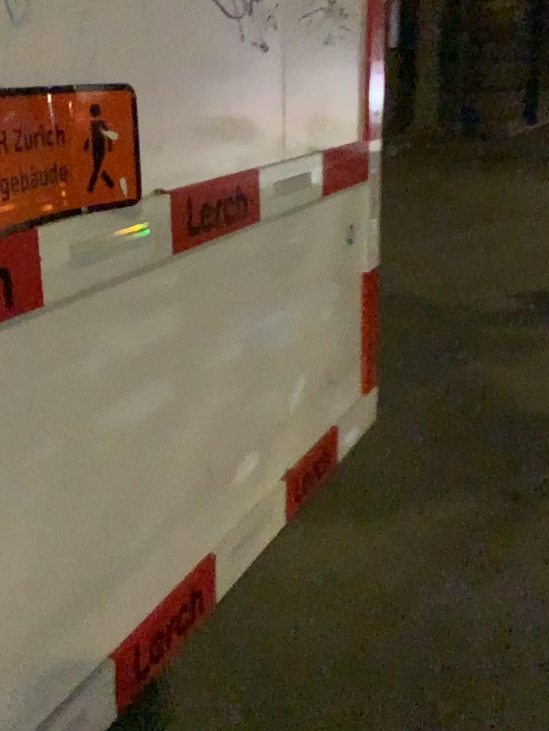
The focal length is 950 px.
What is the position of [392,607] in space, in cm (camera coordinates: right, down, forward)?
(32, 64, 262)

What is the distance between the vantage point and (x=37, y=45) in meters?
1.67

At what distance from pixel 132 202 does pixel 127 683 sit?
109cm

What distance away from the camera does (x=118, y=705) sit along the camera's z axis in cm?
220

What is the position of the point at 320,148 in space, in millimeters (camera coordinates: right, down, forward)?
(153, -715, 3100)

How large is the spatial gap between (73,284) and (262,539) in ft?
4.11

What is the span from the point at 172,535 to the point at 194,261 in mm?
679

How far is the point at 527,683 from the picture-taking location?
7.61ft

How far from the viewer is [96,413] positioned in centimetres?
199

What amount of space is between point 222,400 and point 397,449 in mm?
1219

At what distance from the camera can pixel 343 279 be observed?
345cm

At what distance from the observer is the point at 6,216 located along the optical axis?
1563 millimetres

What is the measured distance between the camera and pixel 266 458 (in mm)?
2922

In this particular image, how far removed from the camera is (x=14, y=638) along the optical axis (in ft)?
5.98

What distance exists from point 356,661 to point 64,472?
36.8 inches

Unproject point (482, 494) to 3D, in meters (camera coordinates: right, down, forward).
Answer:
(0.70, 0.43, 3.27)

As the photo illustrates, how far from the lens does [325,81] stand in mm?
3068
